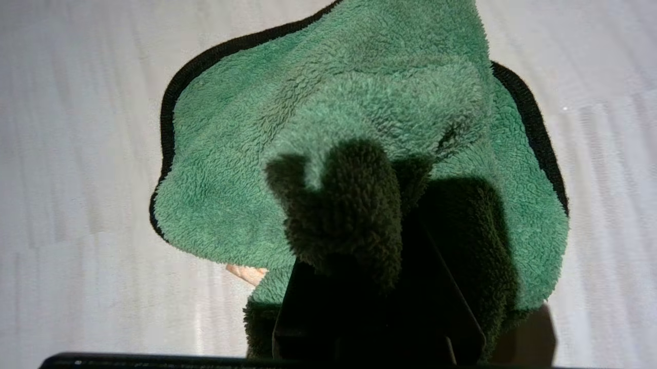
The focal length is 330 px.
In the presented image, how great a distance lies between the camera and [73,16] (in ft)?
0.583

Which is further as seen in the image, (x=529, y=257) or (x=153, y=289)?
(x=153, y=289)

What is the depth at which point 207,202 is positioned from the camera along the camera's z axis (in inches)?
4.98

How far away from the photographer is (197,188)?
0.415ft

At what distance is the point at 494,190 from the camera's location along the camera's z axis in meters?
0.122

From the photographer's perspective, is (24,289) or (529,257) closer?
(529,257)

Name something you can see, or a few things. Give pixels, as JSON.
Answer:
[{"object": "cloth", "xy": [334, 117]}]

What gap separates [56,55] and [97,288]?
125 mm

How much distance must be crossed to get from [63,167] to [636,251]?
0.840 ft

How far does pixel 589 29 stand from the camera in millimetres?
137

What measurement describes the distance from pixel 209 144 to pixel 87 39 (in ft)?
0.370

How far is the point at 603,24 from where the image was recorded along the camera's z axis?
0.448 ft

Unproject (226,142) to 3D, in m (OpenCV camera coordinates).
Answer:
(-0.038, -0.017, 0.125)

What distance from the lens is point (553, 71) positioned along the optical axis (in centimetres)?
13.7

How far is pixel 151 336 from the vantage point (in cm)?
14.9

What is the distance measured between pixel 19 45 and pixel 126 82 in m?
0.071

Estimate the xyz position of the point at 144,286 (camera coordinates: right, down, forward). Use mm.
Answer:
(-85, 45, 153)
